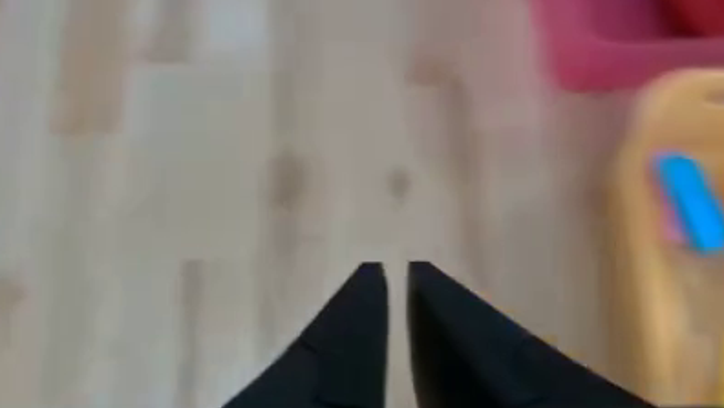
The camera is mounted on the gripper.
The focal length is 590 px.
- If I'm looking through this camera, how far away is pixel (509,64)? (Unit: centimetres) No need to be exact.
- 38 centimeters.
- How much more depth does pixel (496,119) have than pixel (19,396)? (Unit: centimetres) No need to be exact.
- 6 centimeters.
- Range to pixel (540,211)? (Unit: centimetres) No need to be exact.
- 36 centimeters.
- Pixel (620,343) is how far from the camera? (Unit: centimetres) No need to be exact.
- 34 centimeters.
